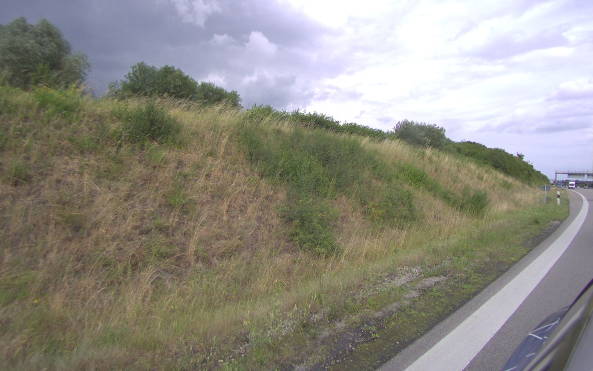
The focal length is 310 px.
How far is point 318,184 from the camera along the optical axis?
1001 centimetres

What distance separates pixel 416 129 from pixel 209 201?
153 feet

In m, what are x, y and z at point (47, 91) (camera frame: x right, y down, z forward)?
(-6.11, -2.15, 7.63)

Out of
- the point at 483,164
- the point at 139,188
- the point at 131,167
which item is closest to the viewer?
the point at 139,188

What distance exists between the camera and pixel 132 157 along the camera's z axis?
7441 millimetres

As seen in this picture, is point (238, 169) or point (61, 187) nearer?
point (61, 187)

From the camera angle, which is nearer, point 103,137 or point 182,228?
point 182,228

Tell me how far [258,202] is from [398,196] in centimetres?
526

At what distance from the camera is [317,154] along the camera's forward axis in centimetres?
1244

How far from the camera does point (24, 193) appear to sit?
529cm

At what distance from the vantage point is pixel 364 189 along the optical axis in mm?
11761

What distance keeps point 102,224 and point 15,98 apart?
4.80 m

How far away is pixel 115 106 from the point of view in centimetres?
887

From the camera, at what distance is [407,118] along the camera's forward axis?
164 feet

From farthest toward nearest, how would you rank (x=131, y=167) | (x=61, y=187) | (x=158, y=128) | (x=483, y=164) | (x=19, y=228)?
(x=483, y=164)
(x=158, y=128)
(x=131, y=167)
(x=61, y=187)
(x=19, y=228)

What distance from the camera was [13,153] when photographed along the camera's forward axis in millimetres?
5918

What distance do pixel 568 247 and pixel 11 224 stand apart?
37.5ft

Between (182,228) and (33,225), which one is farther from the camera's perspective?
(182,228)

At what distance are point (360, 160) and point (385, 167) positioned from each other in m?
2.54

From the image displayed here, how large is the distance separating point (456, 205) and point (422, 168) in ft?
17.0

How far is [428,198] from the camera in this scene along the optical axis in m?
14.9

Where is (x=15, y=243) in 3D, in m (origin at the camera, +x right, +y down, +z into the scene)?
(-4.14, 0.88, 4.57)

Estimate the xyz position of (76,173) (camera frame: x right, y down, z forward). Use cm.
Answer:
(-438, -17, 622)
